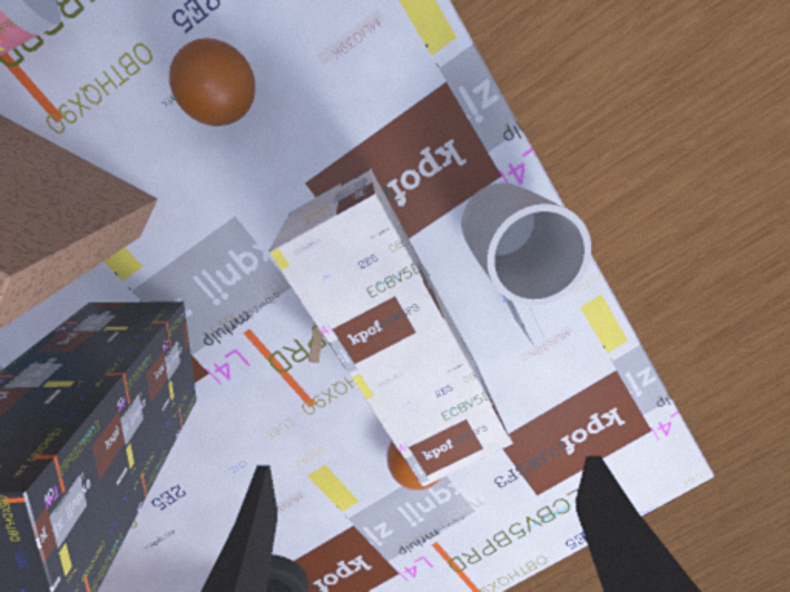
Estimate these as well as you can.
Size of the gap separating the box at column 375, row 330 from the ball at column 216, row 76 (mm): 77
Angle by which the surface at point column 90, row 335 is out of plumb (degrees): 0
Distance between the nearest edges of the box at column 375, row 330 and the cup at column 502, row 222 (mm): 39
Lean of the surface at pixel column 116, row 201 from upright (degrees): 0
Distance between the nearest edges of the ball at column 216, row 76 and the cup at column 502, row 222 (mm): 179
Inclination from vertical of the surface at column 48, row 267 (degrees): 0
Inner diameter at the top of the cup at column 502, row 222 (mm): 61
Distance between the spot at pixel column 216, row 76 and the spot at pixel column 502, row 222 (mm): 207
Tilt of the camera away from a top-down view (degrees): 21
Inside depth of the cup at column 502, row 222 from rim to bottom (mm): 100
